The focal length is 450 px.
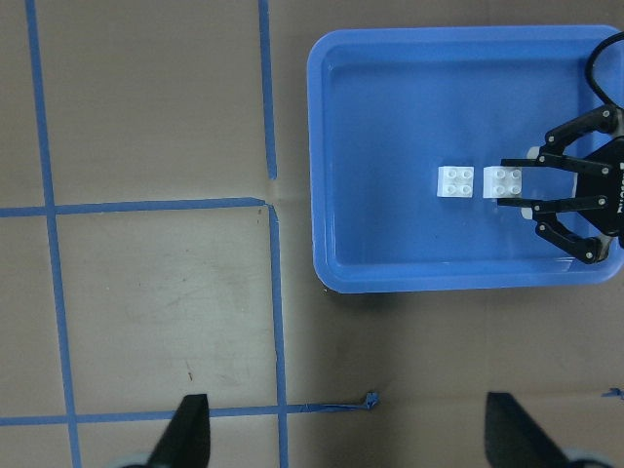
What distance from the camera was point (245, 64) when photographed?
1.562 feet

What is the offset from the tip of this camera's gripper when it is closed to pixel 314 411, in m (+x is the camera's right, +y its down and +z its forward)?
(-0.012, 0.146, 0.362)

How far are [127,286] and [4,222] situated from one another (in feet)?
0.48

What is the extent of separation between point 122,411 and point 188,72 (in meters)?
0.39

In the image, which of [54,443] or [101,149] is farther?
[54,443]

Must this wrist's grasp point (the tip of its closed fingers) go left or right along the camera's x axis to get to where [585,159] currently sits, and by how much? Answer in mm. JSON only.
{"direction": "right", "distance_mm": 222}

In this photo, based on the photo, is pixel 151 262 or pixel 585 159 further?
pixel 151 262

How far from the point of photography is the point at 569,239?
1.345 ft

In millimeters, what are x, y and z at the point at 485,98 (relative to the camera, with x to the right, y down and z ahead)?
(183, -147, 484)

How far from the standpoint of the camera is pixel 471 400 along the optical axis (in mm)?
524

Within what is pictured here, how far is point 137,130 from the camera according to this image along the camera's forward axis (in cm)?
48.2

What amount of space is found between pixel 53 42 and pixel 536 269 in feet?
1.86

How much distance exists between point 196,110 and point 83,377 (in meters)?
0.33

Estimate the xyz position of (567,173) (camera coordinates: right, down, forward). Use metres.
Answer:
(0.278, -0.069, 0.495)

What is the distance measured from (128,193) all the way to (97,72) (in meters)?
0.13

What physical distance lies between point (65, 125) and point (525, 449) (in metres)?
0.51

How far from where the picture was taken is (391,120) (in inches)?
19.08

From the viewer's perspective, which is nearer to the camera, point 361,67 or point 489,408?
point 489,408

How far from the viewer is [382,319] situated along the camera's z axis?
1.676 ft

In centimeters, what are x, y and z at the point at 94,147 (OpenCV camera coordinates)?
(-23.5, -9.4, 48.2)

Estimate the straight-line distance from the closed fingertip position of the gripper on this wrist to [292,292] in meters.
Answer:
0.35

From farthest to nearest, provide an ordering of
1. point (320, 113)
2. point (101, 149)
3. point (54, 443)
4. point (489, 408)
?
point (54, 443), point (101, 149), point (320, 113), point (489, 408)

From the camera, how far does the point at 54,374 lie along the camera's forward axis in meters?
0.51

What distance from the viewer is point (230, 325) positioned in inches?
20.00

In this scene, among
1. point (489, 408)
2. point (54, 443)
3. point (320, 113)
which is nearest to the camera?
point (489, 408)

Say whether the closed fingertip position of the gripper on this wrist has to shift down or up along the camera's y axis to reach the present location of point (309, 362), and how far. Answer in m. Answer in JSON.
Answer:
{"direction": "down", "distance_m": 0.086}

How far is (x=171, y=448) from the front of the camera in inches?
4.42
